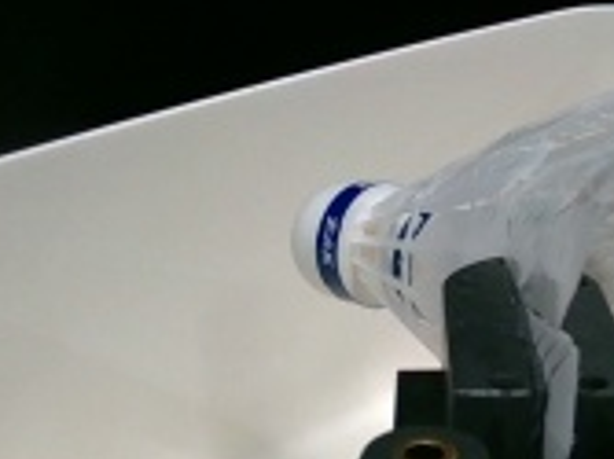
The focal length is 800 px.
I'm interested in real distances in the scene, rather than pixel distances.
distance from the spot at pixel (608,328) to the spot at pixel (347,358) is roughly 0.224 m
The range from the camera to the spot at pixel (347,358) is 0.306 m.
The spot at pixel (494,56) lies at roughly 0.252 m from the camera.
Comparing the spot at pixel (222,104) and the spot at pixel (608,328), the more distant object is the spot at pixel (222,104).
The estimated distance from the spot at pixel (612,343) to the spot at pixel (494,56) is 0.184 m.
In this image, the depth of the spot at pixel (148,200) is roughly 0.240 m.
Relative to the camera, the spot at pixel (483,222) is deeper than the spot at pixel (612,343) by 0.028 m.
In the real scene, the spot at pixel (148,200) and the spot at pixel (483,222) are separated by 0.147 m, point to point.
